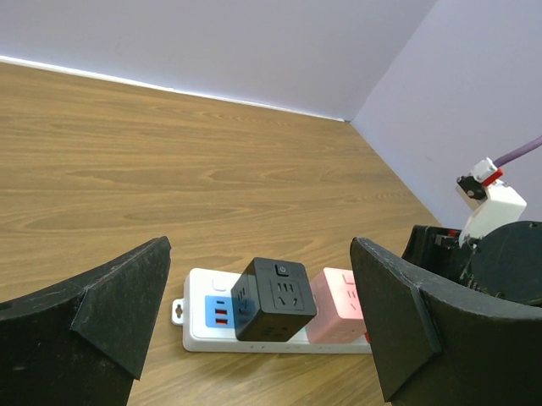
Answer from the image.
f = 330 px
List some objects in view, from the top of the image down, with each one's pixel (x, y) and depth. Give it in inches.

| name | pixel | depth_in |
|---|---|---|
| black cube block | [273, 299] | 11.6 |
| pink cube block | [339, 319] | 12.5 |

